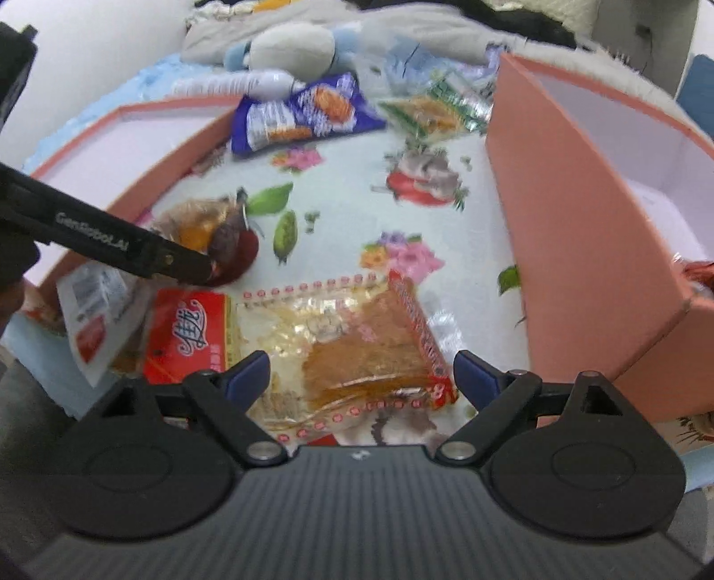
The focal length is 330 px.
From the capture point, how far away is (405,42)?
438 mm

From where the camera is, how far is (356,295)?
203mm

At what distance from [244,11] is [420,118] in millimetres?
1700

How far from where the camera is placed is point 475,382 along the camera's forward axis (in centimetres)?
11.0

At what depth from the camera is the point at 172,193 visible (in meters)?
0.287

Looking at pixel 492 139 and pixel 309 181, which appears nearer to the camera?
pixel 309 181

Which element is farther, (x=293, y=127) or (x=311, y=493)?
(x=293, y=127)

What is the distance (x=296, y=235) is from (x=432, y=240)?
0.103 meters

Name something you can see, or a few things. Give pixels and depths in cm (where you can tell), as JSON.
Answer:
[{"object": "deep pink box", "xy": [580, 213], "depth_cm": 13.6}, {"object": "shrimp bag", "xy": [201, 227], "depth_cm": 19.5}, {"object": "red-and-clear snack packet", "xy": [339, 344]}, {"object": "plush toy", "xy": [289, 49], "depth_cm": 37.5}]

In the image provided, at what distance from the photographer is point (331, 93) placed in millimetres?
376

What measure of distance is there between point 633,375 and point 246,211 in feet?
0.931

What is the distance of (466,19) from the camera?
0.589m

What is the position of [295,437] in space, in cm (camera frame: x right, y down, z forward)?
(-3.3, 7.8, 14.6)

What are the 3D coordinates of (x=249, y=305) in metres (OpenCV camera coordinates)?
(-0.072, 0.018, 0.201)

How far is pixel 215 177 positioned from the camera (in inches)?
12.00

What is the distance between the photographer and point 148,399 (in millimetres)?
68

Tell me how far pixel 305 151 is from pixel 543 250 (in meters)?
0.259
